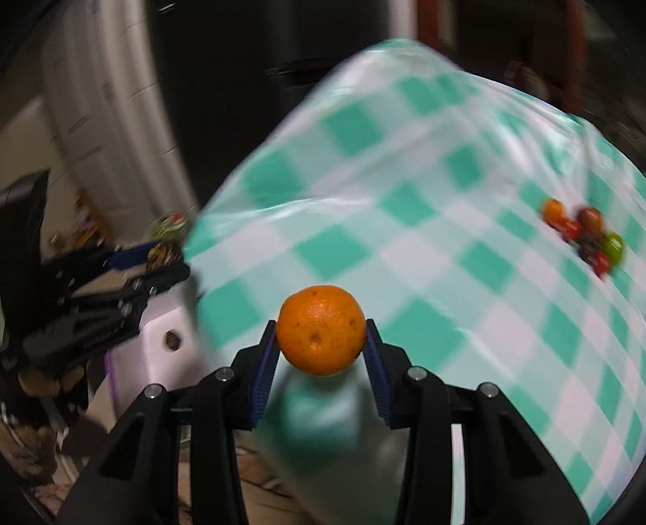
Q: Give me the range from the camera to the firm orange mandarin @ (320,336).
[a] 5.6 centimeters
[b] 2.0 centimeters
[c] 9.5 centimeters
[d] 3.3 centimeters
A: [c]
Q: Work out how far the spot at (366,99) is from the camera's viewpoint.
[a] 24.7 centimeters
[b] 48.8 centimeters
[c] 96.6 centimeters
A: [a]
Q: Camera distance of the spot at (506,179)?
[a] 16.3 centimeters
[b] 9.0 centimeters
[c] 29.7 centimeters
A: [c]
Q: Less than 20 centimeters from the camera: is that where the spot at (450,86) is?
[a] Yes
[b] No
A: [b]
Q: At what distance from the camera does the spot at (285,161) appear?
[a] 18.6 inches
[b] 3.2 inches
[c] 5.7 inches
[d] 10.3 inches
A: [d]
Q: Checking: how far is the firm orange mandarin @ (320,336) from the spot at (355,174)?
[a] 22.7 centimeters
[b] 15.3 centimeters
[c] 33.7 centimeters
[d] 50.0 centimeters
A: [a]
